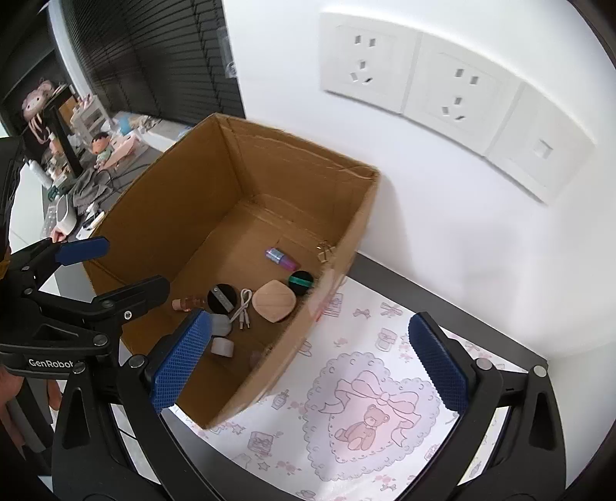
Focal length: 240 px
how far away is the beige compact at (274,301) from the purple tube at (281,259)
I'd say 2.9 in.
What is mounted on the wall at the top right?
White power sockets
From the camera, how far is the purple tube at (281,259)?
Estimated at 15.9 in.
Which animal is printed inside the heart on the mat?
A teddy bear
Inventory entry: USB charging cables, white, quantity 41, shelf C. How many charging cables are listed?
The entry lists 41 charging cables.
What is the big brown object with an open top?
It is a cardboard box.
